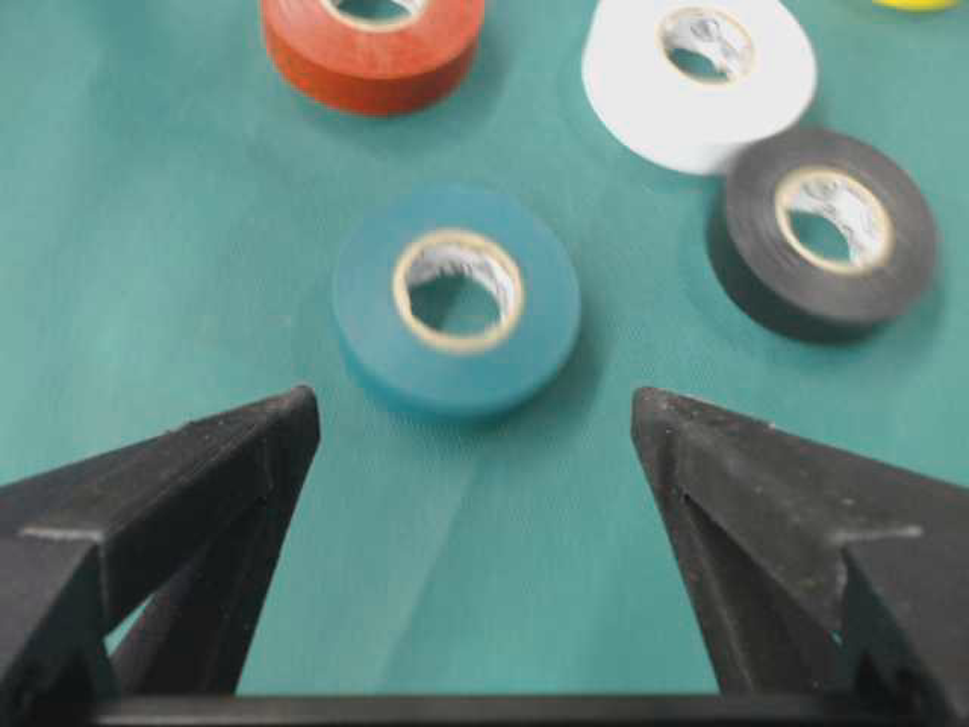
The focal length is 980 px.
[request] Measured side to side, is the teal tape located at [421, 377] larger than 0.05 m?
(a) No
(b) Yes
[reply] b
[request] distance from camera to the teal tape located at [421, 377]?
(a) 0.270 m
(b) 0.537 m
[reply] a
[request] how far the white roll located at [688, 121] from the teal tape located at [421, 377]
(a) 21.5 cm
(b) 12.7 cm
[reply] b
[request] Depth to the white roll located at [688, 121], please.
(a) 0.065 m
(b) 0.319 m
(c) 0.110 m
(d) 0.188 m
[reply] b
